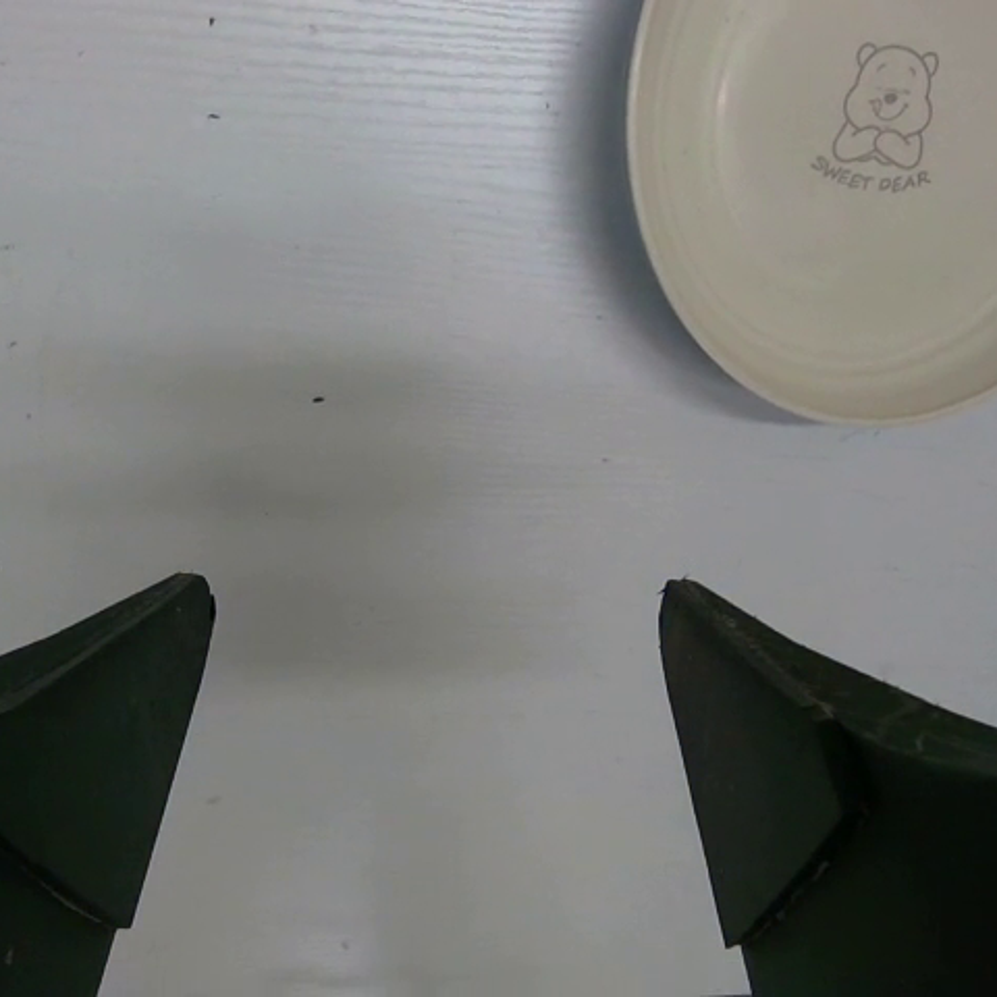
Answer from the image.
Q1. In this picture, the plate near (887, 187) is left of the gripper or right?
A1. Right

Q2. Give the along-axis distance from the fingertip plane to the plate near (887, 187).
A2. 7.0 in

